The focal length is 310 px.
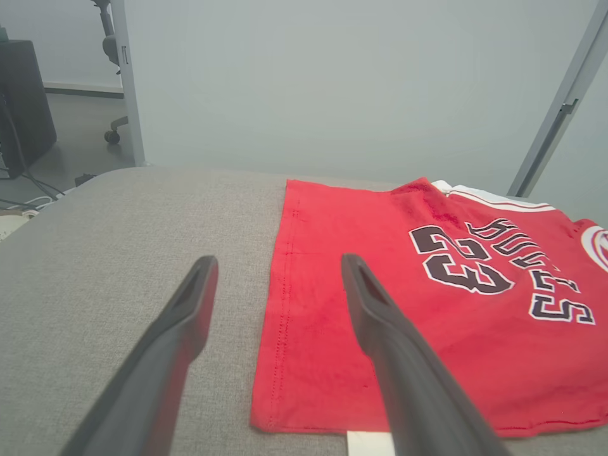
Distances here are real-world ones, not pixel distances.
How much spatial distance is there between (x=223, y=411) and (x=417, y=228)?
10.41 inches

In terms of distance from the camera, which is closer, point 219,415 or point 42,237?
point 219,415

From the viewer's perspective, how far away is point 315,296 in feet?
0.835

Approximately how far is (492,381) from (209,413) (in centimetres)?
18.7

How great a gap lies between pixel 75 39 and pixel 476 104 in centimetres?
258.5

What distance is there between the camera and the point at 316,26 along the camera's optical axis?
572 millimetres

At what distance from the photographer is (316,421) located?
7.22 inches

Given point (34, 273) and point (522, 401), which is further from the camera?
point (34, 273)

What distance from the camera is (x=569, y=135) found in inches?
29.03

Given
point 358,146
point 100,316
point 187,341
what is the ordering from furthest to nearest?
1. point 358,146
2. point 100,316
3. point 187,341

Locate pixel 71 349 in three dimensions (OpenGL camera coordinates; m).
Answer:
(-0.159, -0.084, -0.201)

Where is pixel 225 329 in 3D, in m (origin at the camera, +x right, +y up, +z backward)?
(-0.058, -0.075, -0.225)

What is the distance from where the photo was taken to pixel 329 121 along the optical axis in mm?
681

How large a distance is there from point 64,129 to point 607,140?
7.597 feet

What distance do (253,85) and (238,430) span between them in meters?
0.611

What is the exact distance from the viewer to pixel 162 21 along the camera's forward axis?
1.789 ft

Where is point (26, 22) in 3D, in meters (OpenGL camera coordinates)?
(-1.911, 1.422, -1.892)

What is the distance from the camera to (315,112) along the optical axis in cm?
66.7

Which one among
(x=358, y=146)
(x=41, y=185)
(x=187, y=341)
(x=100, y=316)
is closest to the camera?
(x=187, y=341)

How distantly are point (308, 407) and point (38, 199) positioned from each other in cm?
132.6

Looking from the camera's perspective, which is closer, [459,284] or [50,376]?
[50,376]

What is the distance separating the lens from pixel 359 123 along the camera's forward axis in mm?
687

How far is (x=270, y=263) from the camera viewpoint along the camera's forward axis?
11.36 inches
